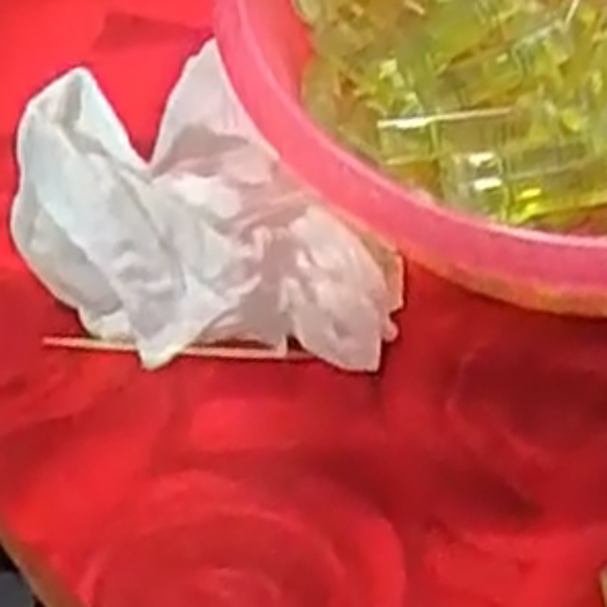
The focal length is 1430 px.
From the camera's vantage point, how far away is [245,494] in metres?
0.296

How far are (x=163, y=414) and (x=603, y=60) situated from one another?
128mm

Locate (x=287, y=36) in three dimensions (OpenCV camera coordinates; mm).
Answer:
(-4, -61, 329)

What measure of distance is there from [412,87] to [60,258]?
0.276 ft

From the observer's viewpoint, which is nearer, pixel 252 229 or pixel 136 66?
pixel 252 229

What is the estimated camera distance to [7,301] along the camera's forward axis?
1.057 ft

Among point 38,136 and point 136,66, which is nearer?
point 38,136

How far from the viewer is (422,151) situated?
1.006ft

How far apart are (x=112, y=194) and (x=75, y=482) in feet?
0.220

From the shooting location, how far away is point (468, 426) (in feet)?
0.969

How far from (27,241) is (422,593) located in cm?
10.8

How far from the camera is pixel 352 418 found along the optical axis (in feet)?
0.987

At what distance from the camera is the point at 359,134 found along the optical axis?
310 mm

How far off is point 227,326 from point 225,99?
58 millimetres

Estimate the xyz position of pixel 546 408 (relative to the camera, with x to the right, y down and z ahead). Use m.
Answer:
(0.050, 0.022, 0.294)

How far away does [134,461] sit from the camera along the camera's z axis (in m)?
0.302

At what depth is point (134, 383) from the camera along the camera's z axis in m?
0.313

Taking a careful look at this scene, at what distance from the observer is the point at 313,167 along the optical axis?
281 millimetres

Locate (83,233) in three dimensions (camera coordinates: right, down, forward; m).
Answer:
(-0.039, -0.013, 0.262)
